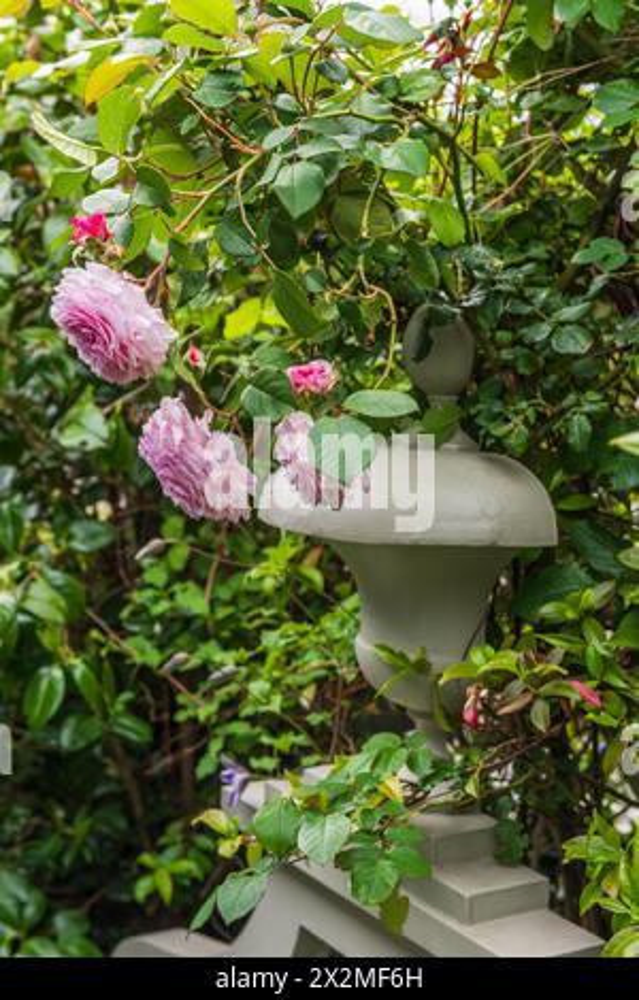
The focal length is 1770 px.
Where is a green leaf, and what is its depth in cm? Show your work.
Location: (548, 588)
Edge pixels: (514, 607), (582, 571)
Size in the image = √((582 − 514)² + (607 − 571)²) = 77 px
Real size ≈ 7.3 cm
Depth = focal length × real size ÷ size in the image = 1770 × 7.3 ÷ 77 = 167.8 cm
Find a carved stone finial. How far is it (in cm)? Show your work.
Location: (439, 356)
Edge pixels: (424, 305), (452, 398)
Size in the image = √((452 − 424)² + (398 − 305)²) = 97 px
Real size ≈ 9.2 cm
Depth = focal length × real size ÷ size in the image = 1770 × 9.2 ÷ 97 = 167.9 cm
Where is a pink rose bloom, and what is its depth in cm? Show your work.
Location: (197, 464)
Edge pixels: (152, 415), (241, 518)
Size in the image = √((241 − 152)² + (518 − 415)²) = 136 px
Real size ≈ 11.4 cm
Depth = focal length × real size ÷ size in the image = 1770 × 11.4 ÷ 136 = 148.4 cm
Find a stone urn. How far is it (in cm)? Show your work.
Location: (427, 547)
Edge pixels: (435, 752), (452, 326)
Size in the image = √((452 − 435)² + (752 − 326)²) = 426 px
Real size ≈ 39.5 cm
Depth = focal length × real size ÷ size in the image = 1770 × 39.5 ÷ 426 = 164.1 cm
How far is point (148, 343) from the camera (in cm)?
147.0
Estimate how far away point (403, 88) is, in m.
1.541
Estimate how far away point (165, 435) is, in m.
1.481
